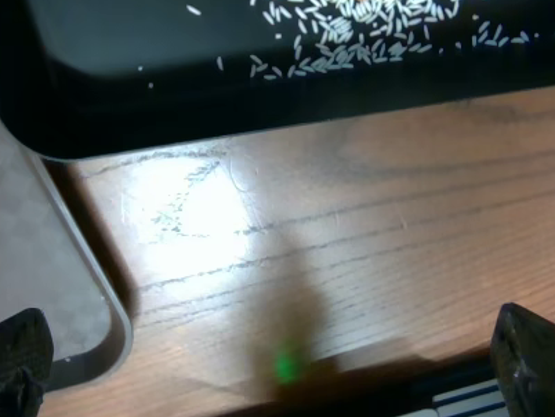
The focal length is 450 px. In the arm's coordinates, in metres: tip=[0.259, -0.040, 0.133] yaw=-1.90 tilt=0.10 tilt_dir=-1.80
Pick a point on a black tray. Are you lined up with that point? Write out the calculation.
Black tray: pixel (83, 109)
Going straight down, the gripper lands at: (235, 132)
Gap right in the picture ≈ -0.072 m
Gap up in the picture ≈ 0.016 m
Picture right, in the arm's axes = (cos(yaw), sin(yaw)) = (cos(-1.90), sin(-1.90)) = (-0.323, -0.946)
Picture up, in the arm's axes = (-sin(yaw), cos(yaw)) = (0.946, -0.323)
Move = gap right × picture right + gap up × picture up = -0.072 × (-0.323, -0.946) + 0.016 × (0.946, -0.323) = (0.038, 0.063) m
Target = tip + move = (0.259, -0.040) + (0.038, 0.063) = (0.297, 0.023) m
Length of the move = √(0.038² + 0.063²) = 0.074 m
Lined up (within 0.02 m)? 0.074 ≥ 0.02, so no
